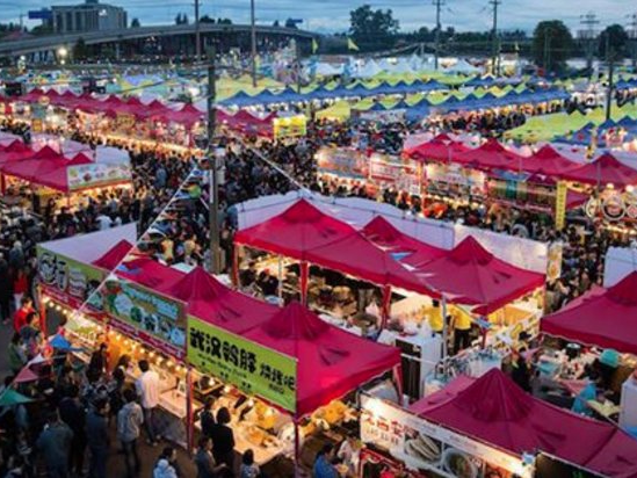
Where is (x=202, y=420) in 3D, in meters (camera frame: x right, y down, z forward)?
(-1.29, 2.01, 8.46)

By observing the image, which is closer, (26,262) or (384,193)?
(26,262)

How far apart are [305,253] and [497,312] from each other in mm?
3525

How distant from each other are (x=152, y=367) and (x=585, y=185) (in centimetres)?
1327

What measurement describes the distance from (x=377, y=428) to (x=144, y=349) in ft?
12.8

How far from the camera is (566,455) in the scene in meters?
6.81

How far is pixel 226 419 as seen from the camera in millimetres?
8232

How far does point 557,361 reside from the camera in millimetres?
10933

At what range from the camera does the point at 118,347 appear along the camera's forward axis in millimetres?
10588

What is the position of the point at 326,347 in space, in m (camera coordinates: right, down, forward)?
(0.09, 1.25, 8.75)

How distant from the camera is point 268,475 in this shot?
28.6 ft

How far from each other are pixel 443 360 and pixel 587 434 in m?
2.98

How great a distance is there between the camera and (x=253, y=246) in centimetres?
1461

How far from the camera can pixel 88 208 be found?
749 inches

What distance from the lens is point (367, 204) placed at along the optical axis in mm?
15983

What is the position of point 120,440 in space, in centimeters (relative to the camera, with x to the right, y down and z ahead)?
(-233, 237, 899)

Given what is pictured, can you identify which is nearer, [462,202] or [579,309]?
[579,309]

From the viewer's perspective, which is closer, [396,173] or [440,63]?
[396,173]

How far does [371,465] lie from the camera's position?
7620 millimetres

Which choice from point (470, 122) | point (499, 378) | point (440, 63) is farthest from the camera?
point (440, 63)

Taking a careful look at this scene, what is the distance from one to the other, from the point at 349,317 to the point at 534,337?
3.13m

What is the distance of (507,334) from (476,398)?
182 inches

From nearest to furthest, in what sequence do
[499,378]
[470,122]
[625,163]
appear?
[499,378], [625,163], [470,122]
